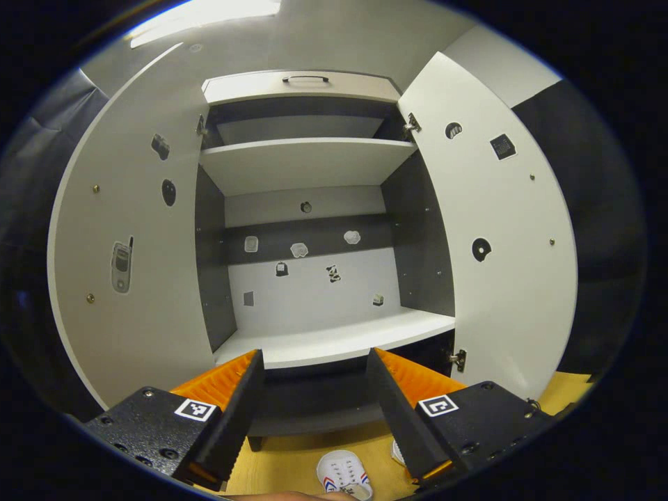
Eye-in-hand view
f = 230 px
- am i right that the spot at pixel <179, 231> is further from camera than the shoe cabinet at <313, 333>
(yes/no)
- no
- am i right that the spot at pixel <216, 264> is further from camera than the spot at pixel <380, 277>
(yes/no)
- no
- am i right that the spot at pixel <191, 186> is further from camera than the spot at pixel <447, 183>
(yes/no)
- no
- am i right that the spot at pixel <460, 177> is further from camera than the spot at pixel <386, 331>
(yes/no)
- no
